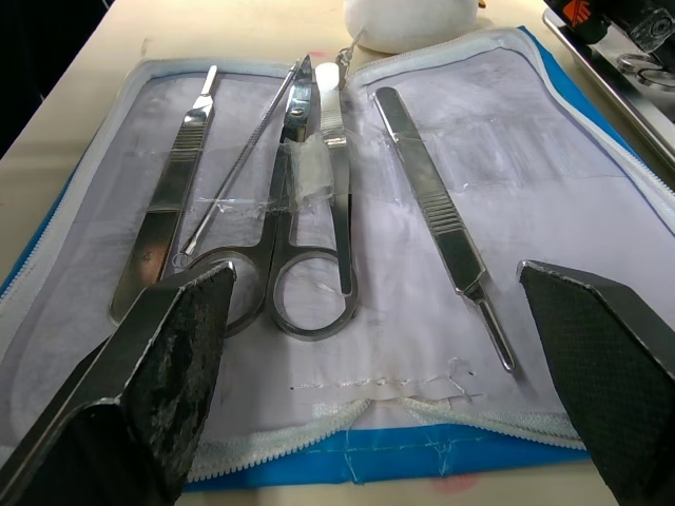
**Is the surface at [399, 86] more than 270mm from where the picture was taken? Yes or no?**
No.

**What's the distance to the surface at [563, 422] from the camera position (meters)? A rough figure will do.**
Depth: 0.08m.

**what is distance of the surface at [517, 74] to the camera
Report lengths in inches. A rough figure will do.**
That's 6in.

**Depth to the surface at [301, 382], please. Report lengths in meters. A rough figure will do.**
That's 0.08m.

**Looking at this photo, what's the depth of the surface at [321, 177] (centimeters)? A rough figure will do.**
Estimated at 12cm.

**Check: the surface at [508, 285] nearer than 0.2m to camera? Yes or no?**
Yes.

